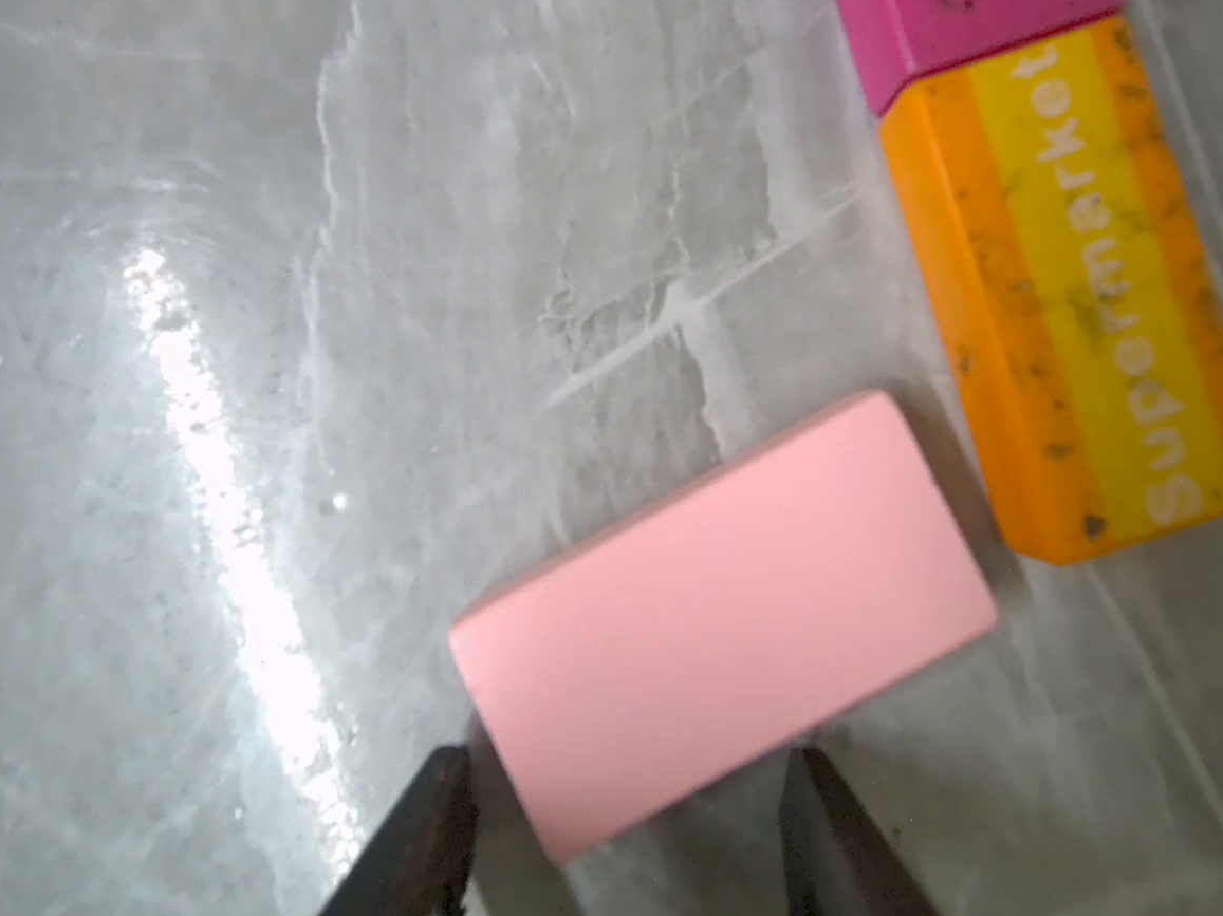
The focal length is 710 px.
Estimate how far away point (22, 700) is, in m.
0.100
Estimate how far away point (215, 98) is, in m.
0.103
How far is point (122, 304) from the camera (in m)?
0.102
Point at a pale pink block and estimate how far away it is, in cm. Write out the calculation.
Location: (784, 586)
Edge pixels: (495, 746), (944, 502)
Span in the image = √((944 − 495)² + (746 − 502)²) = 511 px
Real span ≈ 5.9 cm
Distance = focal length × real span / span in the image = 710 × 5.9 / 511 = 8.2 cm
